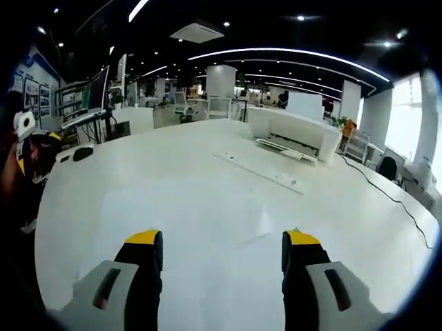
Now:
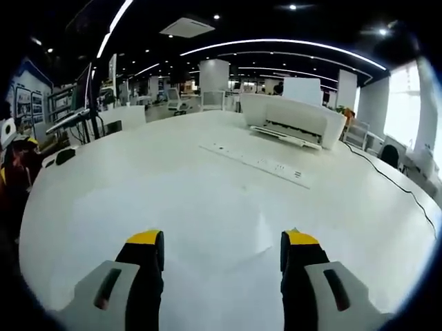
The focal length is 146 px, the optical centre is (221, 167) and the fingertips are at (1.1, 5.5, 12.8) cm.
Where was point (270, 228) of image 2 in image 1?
[271, 232]
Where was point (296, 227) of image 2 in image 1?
[297, 227]
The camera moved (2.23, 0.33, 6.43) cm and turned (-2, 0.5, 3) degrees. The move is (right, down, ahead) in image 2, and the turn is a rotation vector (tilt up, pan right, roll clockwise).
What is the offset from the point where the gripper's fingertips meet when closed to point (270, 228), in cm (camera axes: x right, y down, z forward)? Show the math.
In image 1: (271, 232)
Lens distortion: too large to triangulate
Depth: about 16.6 cm
Right of the camera: about 6.2 cm
Down from the camera: about 7.8 cm
Offset = (right, down, depth) - fingertips = (6.2, 7.8, 16.6) - (1.1, 5.5, 12.8) = (5.1, 2.3, 3.8) cm
Between the fingers? no
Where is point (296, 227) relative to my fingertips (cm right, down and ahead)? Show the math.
In image 1: (297, 227)
Lens distortion: too large to triangulate
Depth: about 16.4 cm
Right of the camera: about 10.0 cm
Down from the camera: about 8.1 cm
Offset = (right, down, depth) - fingertips = (10.0, 8.1, 16.4) - (1.1, 5.5, 12.8) = (8.9, 2.6, 3.6) cm
Between the fingers? no
